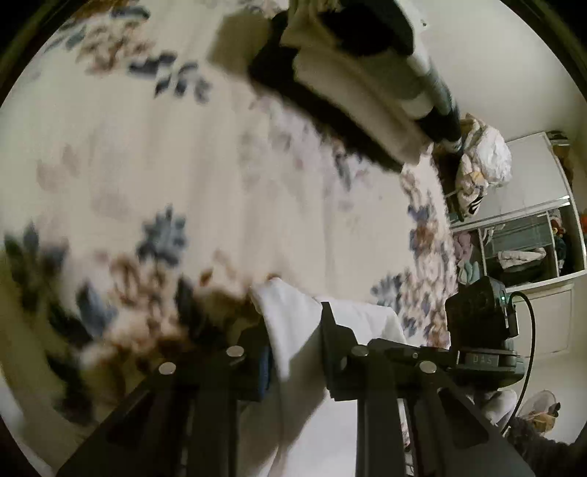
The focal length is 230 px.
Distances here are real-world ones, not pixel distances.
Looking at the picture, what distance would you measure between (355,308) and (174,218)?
6.29 inches

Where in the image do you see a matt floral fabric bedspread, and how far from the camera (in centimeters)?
[220,184], 14.1 centimeters

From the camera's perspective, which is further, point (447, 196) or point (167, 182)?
point (447, 196)

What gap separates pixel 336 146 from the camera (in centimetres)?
23.4

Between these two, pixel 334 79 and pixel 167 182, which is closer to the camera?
pixel 167 182

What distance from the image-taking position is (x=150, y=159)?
0.109m

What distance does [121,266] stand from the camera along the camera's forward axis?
0.093m

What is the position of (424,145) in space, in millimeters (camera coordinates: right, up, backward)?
(177, 143, -245)

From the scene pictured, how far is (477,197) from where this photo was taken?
1278mm

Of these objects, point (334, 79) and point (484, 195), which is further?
point (484, 195)

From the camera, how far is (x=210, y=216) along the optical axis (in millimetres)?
134

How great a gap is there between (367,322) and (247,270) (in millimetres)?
122

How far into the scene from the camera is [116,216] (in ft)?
0.304

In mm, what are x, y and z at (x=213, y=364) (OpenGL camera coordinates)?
(-29, -41, -69)

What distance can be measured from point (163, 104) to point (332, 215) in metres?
0.174

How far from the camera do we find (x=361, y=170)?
0.259 metres

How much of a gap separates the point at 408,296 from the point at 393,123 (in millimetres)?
232

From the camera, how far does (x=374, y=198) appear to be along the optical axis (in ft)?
0.866
